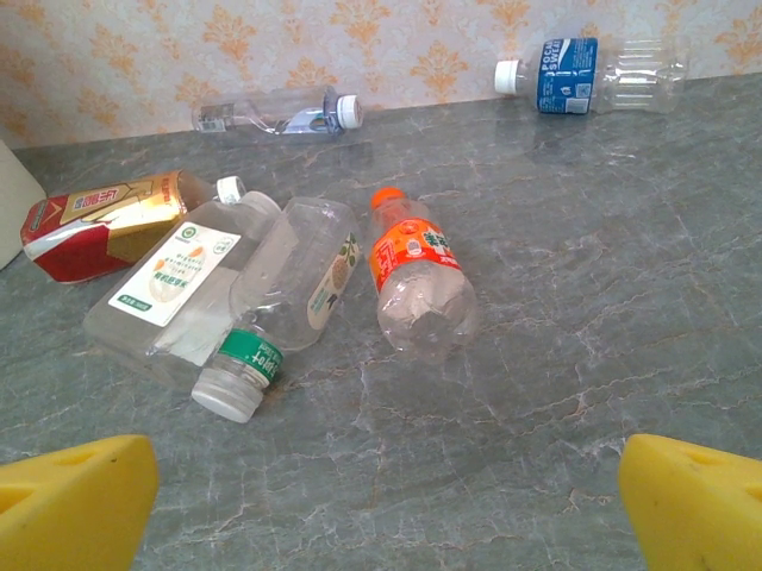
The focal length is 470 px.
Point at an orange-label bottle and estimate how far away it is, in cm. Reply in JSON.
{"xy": [413, 238], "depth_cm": 30.6}
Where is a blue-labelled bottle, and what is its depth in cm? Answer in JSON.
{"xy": [578, 76], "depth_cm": 40.8}
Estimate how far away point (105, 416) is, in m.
0.331
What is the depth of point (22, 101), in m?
0.585
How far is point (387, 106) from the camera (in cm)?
52.2
